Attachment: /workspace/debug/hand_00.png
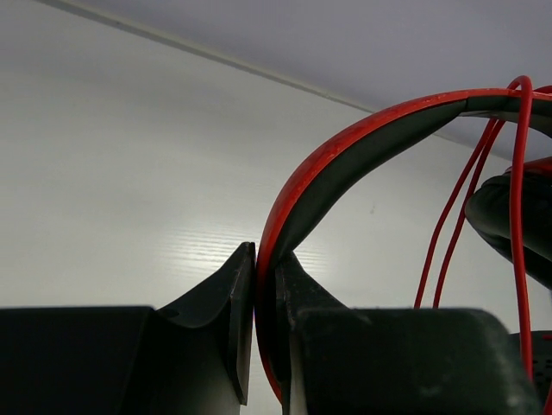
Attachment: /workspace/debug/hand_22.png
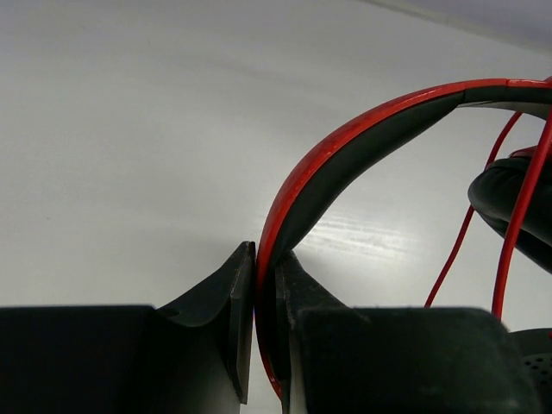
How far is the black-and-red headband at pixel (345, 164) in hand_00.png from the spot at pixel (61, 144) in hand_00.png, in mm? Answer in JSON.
{"value_mm": 393}
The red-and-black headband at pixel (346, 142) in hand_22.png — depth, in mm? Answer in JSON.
{"value_mm": 112}
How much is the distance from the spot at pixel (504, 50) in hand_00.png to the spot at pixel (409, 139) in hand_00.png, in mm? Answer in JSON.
{"value_mm": 512}
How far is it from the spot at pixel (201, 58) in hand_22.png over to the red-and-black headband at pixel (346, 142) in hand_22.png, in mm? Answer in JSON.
{"value_mm": 321}
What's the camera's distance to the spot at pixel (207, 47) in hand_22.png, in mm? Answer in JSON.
{"value_mm": 380}
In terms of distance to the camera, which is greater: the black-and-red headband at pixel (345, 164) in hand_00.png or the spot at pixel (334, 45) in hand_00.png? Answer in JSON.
{"value": "spot at pixel (334, 45) in hand_00.png"}
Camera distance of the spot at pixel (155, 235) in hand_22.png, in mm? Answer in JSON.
{"value_mm": 328}
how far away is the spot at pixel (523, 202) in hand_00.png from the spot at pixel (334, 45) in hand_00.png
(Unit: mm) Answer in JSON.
{"value_mm": 439}
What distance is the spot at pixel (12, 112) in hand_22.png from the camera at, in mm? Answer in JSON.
{"value_mm": 329}
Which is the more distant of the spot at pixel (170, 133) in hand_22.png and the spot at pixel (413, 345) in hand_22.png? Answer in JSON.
{"value": "spot at pixel (170, 133) in hand_22.png"}
